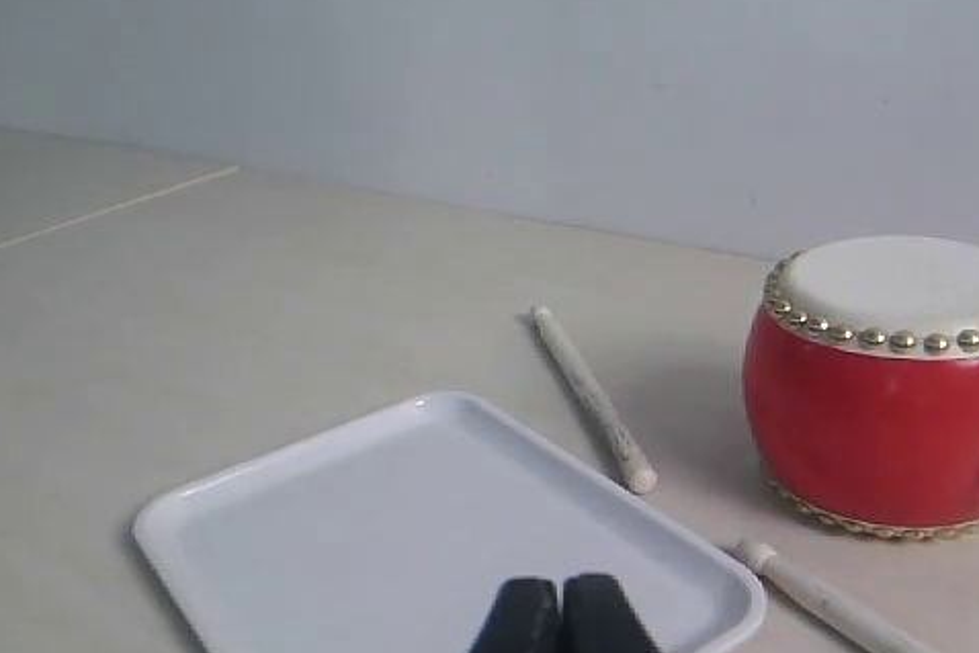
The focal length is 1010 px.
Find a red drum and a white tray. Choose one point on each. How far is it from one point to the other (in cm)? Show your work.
Red drum: pixel (902, 385), depth: about 41.0 cm
White tray: pixel (412, 563), depth: about 46.0 cm
Difference in the image plane: about 22.1 cm
Depth difference = 46.0 - 41.0 = 5.0 cm
Distance = sqrt(difference in the image plane^2 + depth difference^2) = sqrt(22.1^2 + 5.0^2) = 22.7 cm
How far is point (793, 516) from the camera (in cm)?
47.6
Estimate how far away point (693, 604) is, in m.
0.425
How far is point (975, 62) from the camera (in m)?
0.625
